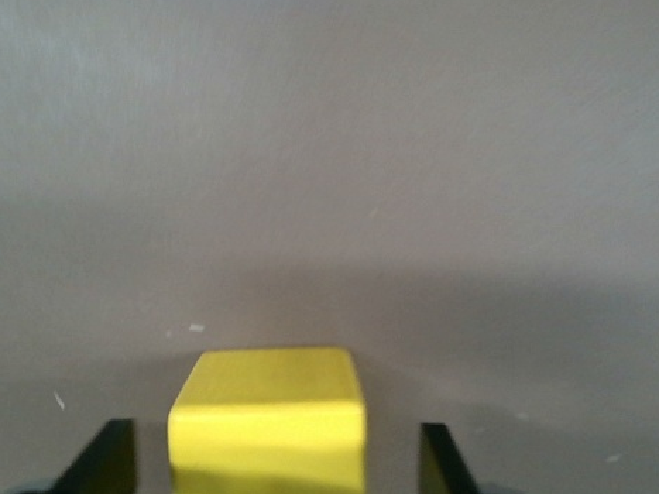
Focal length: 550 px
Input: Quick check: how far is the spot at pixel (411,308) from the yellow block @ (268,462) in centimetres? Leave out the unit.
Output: 7.2
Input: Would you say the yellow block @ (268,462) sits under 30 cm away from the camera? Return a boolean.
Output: true
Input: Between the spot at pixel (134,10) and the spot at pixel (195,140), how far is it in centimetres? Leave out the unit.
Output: 4.4
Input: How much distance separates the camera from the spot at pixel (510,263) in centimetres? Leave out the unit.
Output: 18.1
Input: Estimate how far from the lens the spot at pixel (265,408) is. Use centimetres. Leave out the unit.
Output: 13.6
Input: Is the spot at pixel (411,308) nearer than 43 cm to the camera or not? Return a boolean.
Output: true
